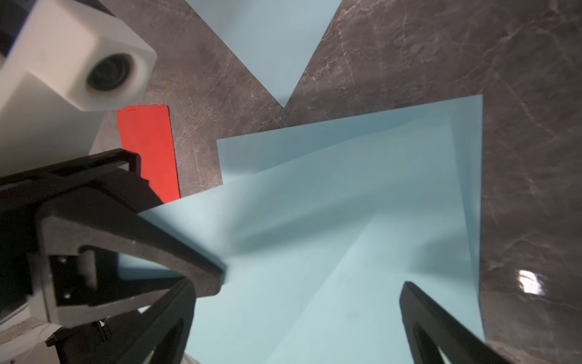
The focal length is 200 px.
Which is the closer one to the gripper tips, the red paper at (144,126) or the light blue paper at (271,33)? The light blue paper.
